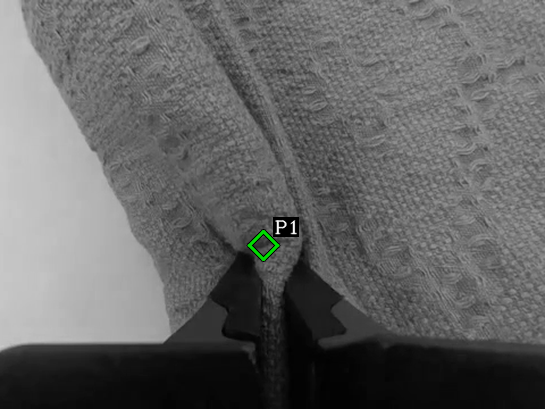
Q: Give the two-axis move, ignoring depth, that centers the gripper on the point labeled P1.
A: right 0.0 centimetres and up 1.2 centimetres
